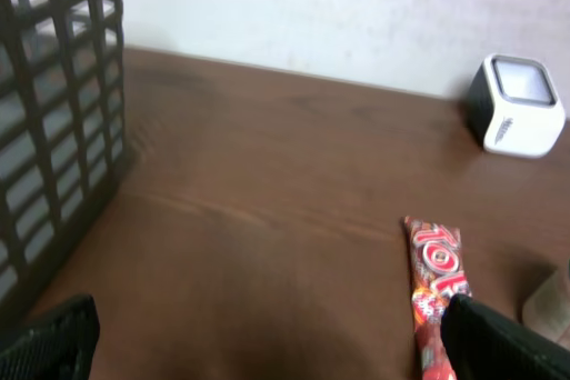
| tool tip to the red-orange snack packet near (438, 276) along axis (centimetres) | 15.2 |
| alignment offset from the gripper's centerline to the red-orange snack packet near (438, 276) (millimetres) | right by 135, down by 115 |
